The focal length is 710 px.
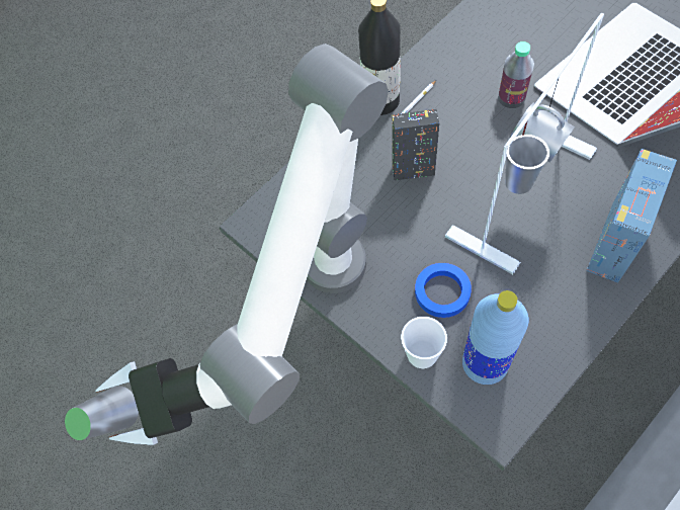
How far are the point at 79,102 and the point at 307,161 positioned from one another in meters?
1.925

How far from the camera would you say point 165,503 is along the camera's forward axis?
77.94 inches

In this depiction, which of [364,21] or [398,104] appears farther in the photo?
[398,104]

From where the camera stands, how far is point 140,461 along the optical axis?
203.6 centimetres

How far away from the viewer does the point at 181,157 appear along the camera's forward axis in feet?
8.252

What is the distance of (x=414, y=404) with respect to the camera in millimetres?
2063

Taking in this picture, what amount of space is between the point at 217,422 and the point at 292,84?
1.284 meters

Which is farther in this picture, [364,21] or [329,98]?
[364,21]

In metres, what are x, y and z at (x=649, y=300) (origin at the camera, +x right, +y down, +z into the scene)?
(0.909, 0.133, 2.160)

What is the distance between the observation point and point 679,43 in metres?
1.709

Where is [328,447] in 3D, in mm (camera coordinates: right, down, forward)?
(-34, 546, 2022)

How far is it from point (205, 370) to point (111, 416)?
230 mm

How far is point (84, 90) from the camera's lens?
2.691 metres

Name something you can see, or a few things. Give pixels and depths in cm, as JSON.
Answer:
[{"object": "bottle", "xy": [381, 50], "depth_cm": 149.8}, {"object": "box", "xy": [415, 144], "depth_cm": 149.1}, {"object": "cup", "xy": [524, 156], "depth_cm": 129.1}]

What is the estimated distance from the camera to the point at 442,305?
4.723 ft

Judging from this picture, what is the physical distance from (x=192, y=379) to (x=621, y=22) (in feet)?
4.424

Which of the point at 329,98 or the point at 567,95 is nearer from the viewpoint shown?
the point at 329,98

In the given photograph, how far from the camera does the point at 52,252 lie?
93.49 inches
